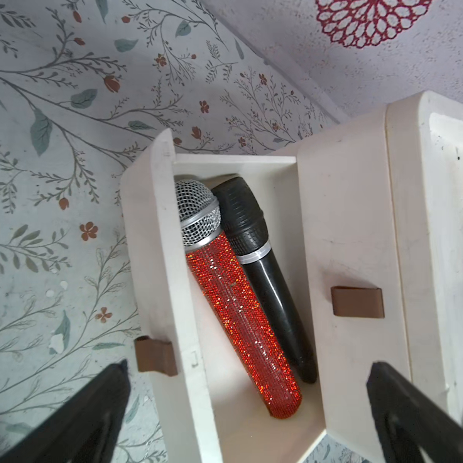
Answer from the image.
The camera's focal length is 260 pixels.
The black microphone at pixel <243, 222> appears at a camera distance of 21.8cm.
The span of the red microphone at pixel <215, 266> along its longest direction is 21.6cm.
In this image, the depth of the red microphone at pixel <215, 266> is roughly 20.7cm.
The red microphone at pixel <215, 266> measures 3.7cm across.
